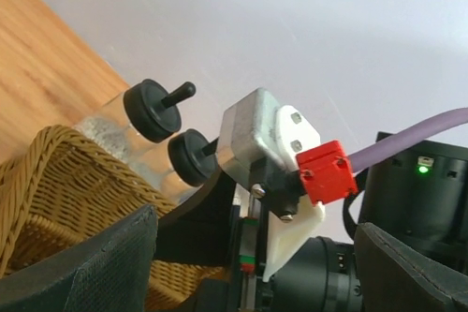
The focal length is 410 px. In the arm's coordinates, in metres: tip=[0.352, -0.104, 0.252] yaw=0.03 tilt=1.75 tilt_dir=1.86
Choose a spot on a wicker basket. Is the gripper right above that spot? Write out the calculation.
Wicker basket: at (61, 190)
Spot straight below the gripper: below the image
Error right in the image ~ -0.008 m
Error up in the image ~ 0.196 m
Image right, in the arm's axes = (cos(yaw), sin(yaw)) = (cos(0.03), sin(0.03)) = (1.000, 0.030)
Image up, in the arm's axes = (-sin(yaw), cos(yaw)) = (-0.030, 1.000)
Move = error right * image right + error up * image up = -0.008 * (1.000, 0.030) + 0.196 * (-0.030, 1.000) = (-0.014, 0.196) m
Goal = tip + move = (0.352, -0.104) + (-0.014, 0.196) = (0.338, 0.092) m
Distance to move = sqrt((-0.014)**2 + 0.196**2) = 0.196 m
Lined up (within 0.02 m)? 0.196 >= 0.02, so no
